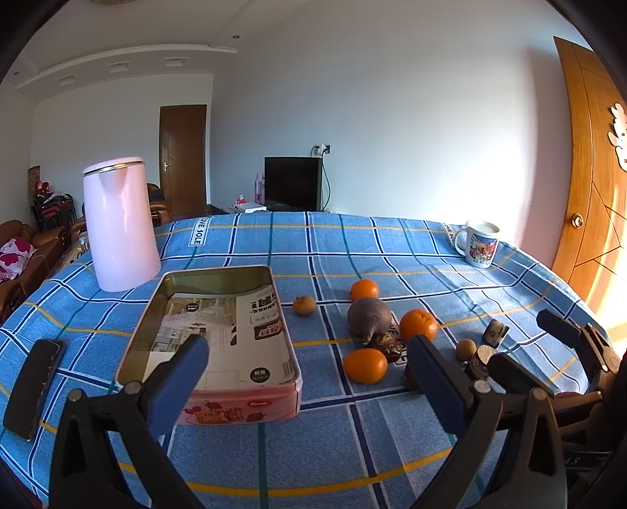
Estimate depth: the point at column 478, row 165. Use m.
Around 0.941 m.
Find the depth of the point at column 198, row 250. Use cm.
It's about 45.0 cm away.
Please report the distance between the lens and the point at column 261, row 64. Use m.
About 2.053 m.
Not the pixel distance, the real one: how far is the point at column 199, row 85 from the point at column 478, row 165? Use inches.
Around 178.3 in, point to point.
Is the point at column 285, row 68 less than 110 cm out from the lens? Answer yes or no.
No.
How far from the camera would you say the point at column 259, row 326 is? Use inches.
Its depth is about 10.7 in.
